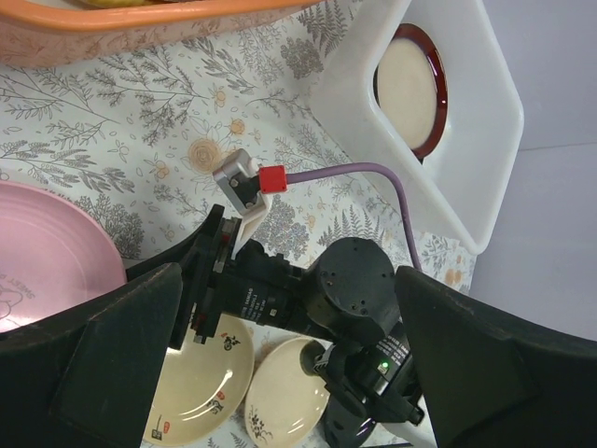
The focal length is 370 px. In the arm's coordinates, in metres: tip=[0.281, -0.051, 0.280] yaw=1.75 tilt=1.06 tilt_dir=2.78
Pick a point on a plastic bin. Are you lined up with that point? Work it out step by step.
Plastic bin: pixel (59, 32)
Spot straight below the gripper: (112, 240)
Error right in the image ≈ -0.063 m
Error up in the image ≈ 0.110 m
Image right, in the arm's axes = (cos(yaw), sin(yaw)) = (cos(1.75), sin(1.75)) = (-0.178, 0.984)
Image up, in the arm's axes = (-sin(yaw), cos(yaw)) = (-0.984, -0.178)
Move = error right × image right + error up × image up = -0.063 × (-0.178, 0.984) + 0.110 × (-0.984, -0.178) = (-0.097, -0.082) m
New position = tip + move = (0.281, -0.051) + (-0.097, -0.082) = (0.184, -0.133) m
Length of the move = √((-0.097)² + (-0.082)²) = 0.127 m
Lined up (within 0.02 m)? 0.127 ≥ 0.02, so no
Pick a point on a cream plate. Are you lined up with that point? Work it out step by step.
Cream plate: pixel (203, 382)
Spot straight below the gripper: (112, 240)
Error right in the image ≈ 0.104 m
Error up in the image ≈ -0.169 m
Image right, in the arm's axes = (cos(yaw), sin(yaw)) = (cos(1.75), sin(1.75)) = (-0.178, 0.984)
Image up, in the arm's axes = (-sin(yaw), cos(yaw)) = (-0.984, -0.178)
Move = error right × image right + error up × image up = 0.104 × (-0.178, 0.984) + (-0.169) × (-0.984, -0.178) = (0.148, 0.132) m
New position = tip + move = (0.281, -0.051) + (0.148, 0.132) = (0.429, 0.081) m
Length of the move = √(0.148² + 0.132²) = 0.198 m
Lined up (within 0.02 m)? 0.198 ≥ 0.02, so no
